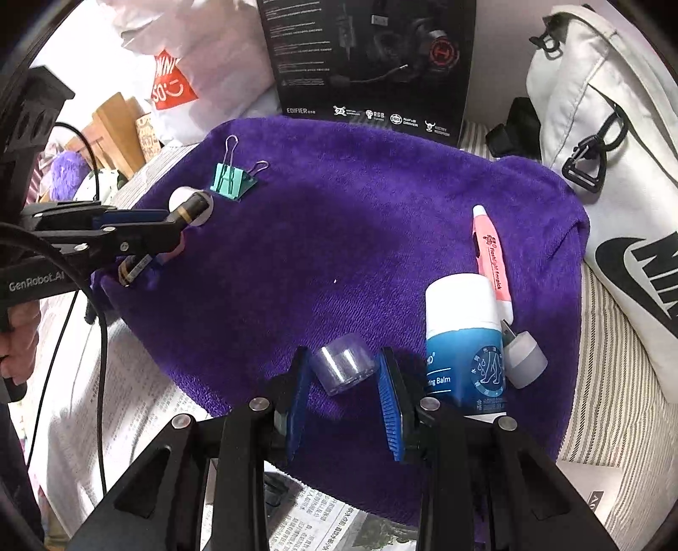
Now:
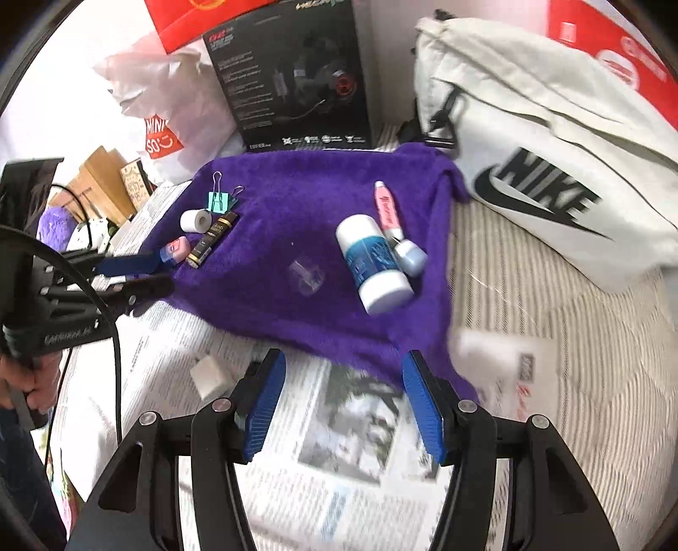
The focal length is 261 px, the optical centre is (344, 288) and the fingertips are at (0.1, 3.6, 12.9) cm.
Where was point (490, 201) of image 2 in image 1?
[608, 276]
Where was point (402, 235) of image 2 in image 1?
[512, 313]
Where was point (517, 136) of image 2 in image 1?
[672, 214]
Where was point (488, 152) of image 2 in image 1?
[634, 218]
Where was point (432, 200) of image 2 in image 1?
[550, 258]
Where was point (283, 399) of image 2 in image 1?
[293, 526]
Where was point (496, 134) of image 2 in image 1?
[653, 200]
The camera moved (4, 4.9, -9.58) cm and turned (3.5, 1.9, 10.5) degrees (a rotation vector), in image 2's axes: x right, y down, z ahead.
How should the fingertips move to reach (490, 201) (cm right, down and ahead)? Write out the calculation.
Match in image 1: (608, 276)
Lens distortion: too large to triangulate
Depth by eye ≈ 21.9 cm
Right of the camera ≈ 14.4 cm
Down from the camera ≈ -8.6 cm
Offset = (right, down, depth) − fingertips = (14.4, -8.6, 21.9) − (0.1, 3.6, 12.9) = (14.3, -12.2, 9.0) cm
Between the fingers? no
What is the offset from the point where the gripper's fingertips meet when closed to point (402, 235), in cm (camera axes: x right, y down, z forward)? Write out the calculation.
Match in image 1: (512, 313)
Lens distortion: too large to triangulate
Depth by eye ≈ 22.0 cm
Right of the camera ≈ 5.1 cm
Down from the camera ≈ -4.6 cm
Offset = (right, down, depth) − fingertips = (5.1, -4.6, 22.0) − (0.1, 3.6, 12.9) = (5.0, -8.2, 9.1) cm
Between the fingers? no
